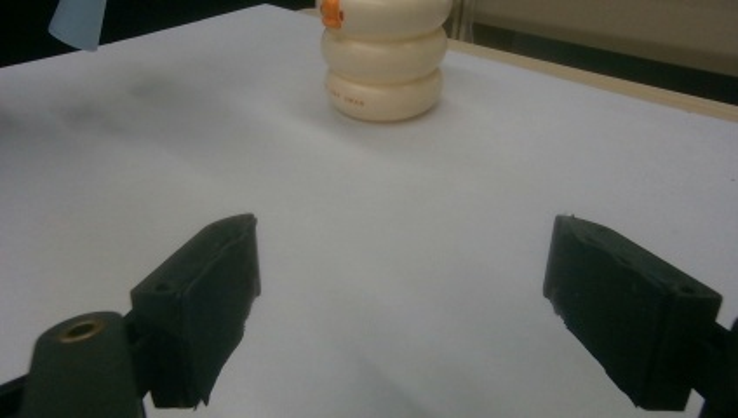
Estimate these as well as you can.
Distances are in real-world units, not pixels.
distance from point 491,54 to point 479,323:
41.8 cm
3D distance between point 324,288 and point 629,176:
22.2 cm
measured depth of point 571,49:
145.7 cm
